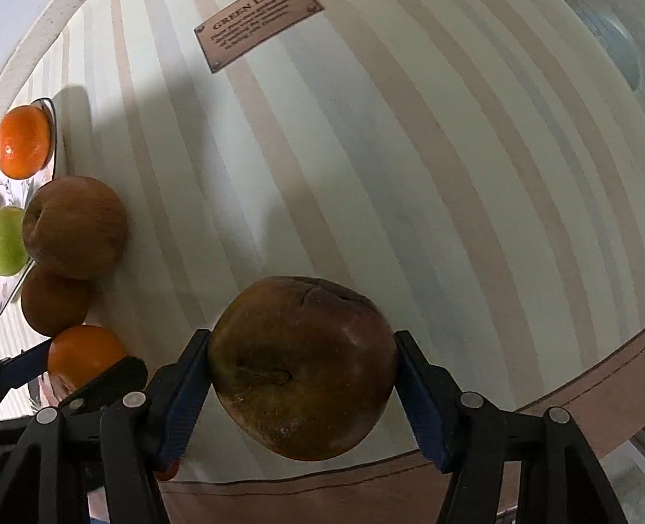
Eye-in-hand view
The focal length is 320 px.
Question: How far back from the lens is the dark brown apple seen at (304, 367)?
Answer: 8.3 centimeters

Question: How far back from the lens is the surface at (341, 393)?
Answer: 8.3 centimeters

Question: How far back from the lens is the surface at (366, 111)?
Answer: 13.5 centimeters

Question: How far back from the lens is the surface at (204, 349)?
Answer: 9.6 centimeters

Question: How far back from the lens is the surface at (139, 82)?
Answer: 16.9 centimeters

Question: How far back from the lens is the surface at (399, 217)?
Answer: 13.4 centimeters

